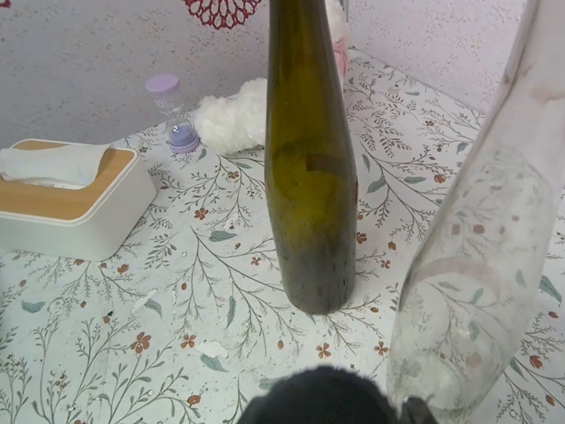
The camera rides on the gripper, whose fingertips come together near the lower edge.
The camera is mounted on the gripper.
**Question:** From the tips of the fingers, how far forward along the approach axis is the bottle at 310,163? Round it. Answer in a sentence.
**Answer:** The along-axis distance from the fingertips to the bottle at 310,163 works out to 0.18 m.

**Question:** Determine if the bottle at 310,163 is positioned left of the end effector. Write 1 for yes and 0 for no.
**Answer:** 1

